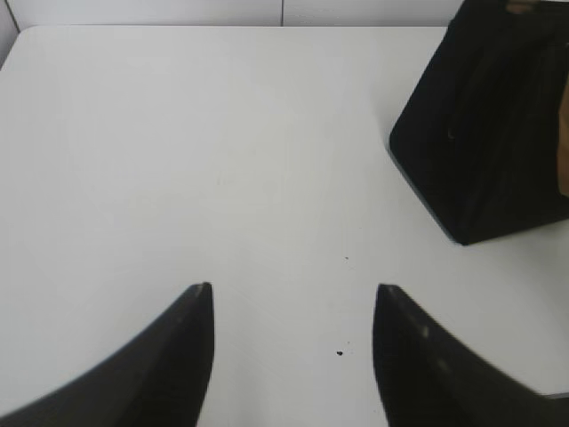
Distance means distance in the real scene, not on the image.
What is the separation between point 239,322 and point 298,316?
0.04 meters

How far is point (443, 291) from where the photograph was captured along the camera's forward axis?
35.5 cm

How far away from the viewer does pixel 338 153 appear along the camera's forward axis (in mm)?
455

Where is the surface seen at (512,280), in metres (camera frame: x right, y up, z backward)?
(0.190, -0.067, -0.371)

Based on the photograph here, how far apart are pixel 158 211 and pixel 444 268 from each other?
250mm

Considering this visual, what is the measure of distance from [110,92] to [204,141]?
13.0 centimetres

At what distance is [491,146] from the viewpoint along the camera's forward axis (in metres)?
0.34

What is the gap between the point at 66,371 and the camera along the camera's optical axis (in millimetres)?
281

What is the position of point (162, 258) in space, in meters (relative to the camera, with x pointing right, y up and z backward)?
(-0.099, -0.045, -0.346)

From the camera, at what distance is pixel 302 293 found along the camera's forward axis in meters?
0.34

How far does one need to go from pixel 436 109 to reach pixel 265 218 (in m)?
0.18

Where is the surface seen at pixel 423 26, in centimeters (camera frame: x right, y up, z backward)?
(21.4, 27.5, -69.1)

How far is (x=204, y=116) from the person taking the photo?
47.5 cm

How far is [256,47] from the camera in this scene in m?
0.58

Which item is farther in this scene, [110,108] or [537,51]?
[110,108]

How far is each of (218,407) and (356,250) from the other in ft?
0.54

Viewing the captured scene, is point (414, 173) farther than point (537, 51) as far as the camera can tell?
Yes

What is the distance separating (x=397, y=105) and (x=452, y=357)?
0.47 meters

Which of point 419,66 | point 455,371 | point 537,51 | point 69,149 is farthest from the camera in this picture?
point 419,66

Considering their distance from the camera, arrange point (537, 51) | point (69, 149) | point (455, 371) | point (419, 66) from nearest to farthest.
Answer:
point (455, 371) < point (537, 51) < point (69, 149) < point (419, 66)

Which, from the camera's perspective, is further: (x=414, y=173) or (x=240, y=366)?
(x=414, y=173)

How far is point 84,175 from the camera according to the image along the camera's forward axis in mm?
397

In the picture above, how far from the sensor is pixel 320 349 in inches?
12.43
